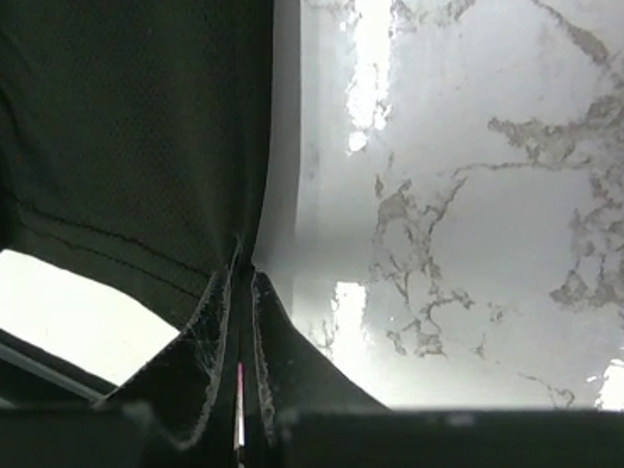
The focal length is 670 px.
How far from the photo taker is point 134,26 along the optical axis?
13.3 centimetres

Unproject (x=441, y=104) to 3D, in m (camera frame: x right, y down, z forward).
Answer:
(0.023, -0.023, 0.118)

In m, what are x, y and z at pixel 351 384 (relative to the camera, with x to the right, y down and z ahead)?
(0.005, 0.019, 0.088)

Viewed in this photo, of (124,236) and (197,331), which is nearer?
(197,331)

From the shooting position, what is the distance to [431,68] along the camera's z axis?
0.379 feet

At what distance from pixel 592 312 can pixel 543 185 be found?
0.026 meters

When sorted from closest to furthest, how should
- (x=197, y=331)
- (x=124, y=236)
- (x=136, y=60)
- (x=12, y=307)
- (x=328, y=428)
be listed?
(x=328, y=428)
(x=197, y=331)
(x=136, y=60)
(x=124, y=236)
(x=12, y=307)

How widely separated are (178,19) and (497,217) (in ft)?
0.234

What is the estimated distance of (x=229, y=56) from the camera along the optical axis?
12.6 centimetres

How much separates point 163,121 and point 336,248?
0.153 ft

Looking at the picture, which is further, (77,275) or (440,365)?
(77,275)

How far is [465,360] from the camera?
0.472ft

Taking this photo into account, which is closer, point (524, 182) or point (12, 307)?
point (524, 182)

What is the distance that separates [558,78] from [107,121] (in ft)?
0.314

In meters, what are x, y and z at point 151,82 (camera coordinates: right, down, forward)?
(-0.034, -0.032, 0.138)

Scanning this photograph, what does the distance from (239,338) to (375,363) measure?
5.9cm

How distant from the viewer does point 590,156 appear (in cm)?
11.2

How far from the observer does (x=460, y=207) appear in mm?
127

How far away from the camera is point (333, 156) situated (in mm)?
133

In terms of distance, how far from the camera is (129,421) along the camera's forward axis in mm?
34

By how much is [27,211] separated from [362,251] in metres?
0.099

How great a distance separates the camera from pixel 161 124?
143 millimetres

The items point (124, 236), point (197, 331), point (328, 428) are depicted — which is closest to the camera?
point (328, 428)
